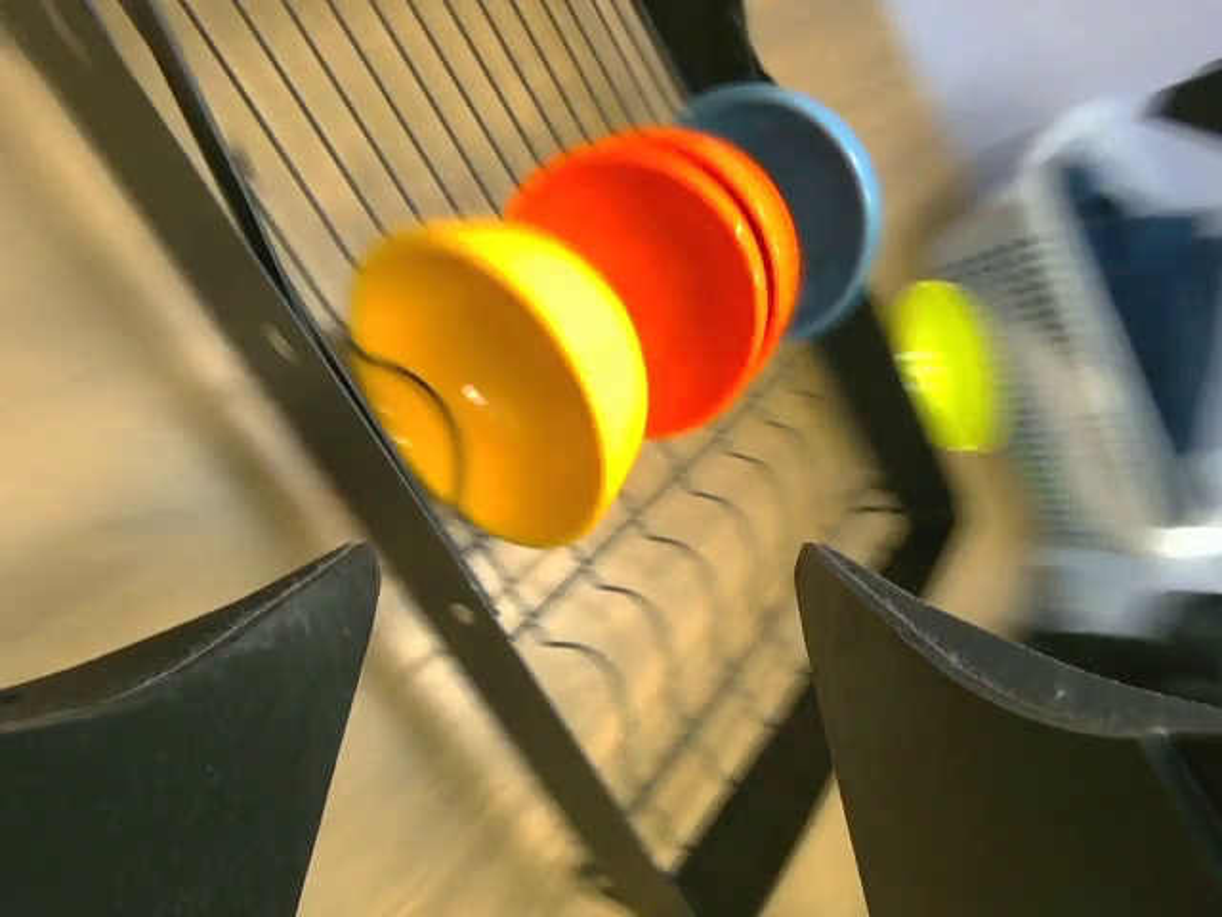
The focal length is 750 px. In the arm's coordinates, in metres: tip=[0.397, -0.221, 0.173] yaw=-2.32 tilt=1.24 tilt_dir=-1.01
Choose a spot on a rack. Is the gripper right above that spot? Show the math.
Rack: at (337, 123)
Going straight down, the gripper lands at: (343, 614)
Error right in the picture ≈ -0.027 m
Error up in the picture ≈ 0.186 m
Picture right, in the arm's axes = (cos(yaw), sin(yaw)) = (cos(-2.32), sin(-2.32)) = (-0.681, -0.732)
Picture up, in the arm's axes = (-sin(yaw), cos(yaw)) = (0.732, -0.681)
Move = error right × picture right + error up × picture up = -0.027 × (-0.681, -0.732) + 0.186 × (0.732, -0.681) = (0.155, -0.107) m
Goal = tip + move = (0.397, -0.221) + (0.155, -0.107) = (0.552, -0.328) m
Length of the move = √(0.155² + (-0.107)²) = 0.188 m
Lined up (within 0.02 m)? 0.188 ≥ 0.02, so no
